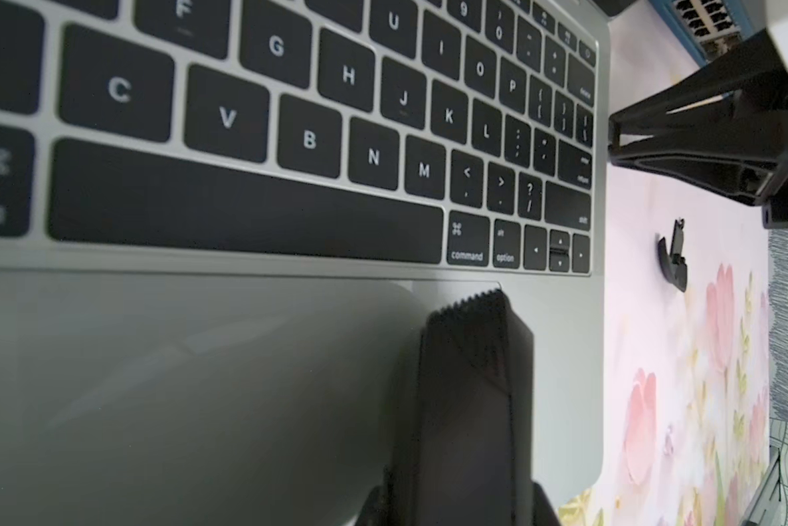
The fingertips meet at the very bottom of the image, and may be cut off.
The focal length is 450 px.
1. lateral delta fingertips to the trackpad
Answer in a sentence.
It comes to 5.8 cm left.
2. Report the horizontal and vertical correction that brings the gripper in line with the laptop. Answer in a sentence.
Move 5.0 cm left and 7.0 cm up.
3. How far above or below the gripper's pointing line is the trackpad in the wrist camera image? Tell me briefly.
2.2 cm up relative to the gripper axis.
